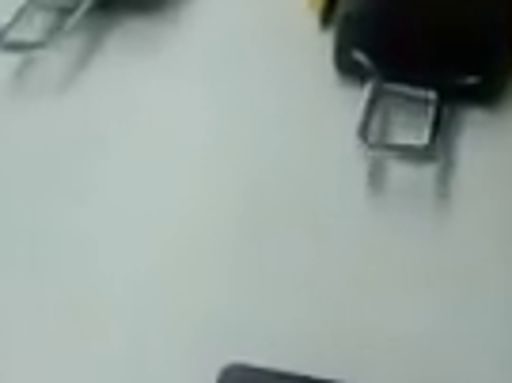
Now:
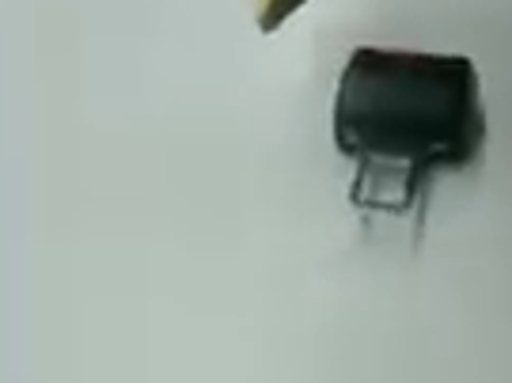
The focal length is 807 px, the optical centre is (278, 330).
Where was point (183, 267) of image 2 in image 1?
out of view
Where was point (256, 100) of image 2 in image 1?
out of view
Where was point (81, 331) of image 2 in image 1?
out of view
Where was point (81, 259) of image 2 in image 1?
out of view
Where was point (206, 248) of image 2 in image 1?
out of view
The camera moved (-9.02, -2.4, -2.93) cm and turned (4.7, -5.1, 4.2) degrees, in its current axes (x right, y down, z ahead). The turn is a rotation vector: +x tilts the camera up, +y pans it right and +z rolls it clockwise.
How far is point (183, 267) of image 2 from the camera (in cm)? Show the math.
In image 1: out of view, so can't triangulate
Depth by eye ≈ 25.8 cm
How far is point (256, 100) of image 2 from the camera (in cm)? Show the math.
In image 1: out of view, so can't triangulate
Depth by eye ≈ 32.1 cm
